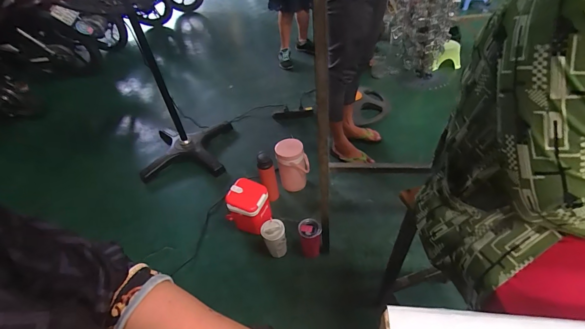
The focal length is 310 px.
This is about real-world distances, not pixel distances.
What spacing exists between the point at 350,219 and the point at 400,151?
2.756 ft

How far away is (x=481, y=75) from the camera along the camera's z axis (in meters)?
0.487

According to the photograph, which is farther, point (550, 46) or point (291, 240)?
point (291, 240)

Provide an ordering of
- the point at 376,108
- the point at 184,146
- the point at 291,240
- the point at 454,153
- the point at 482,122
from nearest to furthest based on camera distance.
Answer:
1. the point at 482,122
2. the point at 454,153
3. the point at 291,240
4. the point at 184,146
5. the point at 376,108

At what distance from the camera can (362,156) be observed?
1.812 meters

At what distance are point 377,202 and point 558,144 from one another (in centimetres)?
127.6

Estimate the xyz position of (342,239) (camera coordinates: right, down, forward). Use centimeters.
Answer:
(23.3, 34.6, 143.8)

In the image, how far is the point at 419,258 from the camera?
54.56 inches

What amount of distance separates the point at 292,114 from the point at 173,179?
0.925m

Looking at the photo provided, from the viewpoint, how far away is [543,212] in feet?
1.299

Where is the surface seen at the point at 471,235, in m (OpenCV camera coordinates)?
(0.309, 0.123, 0.537)

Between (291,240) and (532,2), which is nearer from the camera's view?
(532,2)

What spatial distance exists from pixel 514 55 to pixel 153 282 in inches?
18.90

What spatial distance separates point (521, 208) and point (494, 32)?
244 millimetres

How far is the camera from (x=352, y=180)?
1.704m

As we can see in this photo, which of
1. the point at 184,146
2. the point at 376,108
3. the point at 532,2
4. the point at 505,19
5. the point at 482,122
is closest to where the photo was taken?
the point at 532,2

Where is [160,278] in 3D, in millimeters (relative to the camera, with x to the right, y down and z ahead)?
(-139, 120, 327)

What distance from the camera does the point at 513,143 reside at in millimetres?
398

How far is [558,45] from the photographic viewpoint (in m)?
0.324

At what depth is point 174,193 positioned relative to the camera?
1894 mm

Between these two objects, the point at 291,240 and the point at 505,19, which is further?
the point at 291,240

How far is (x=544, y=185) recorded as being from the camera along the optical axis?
379mm

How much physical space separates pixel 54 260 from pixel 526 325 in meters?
0.490
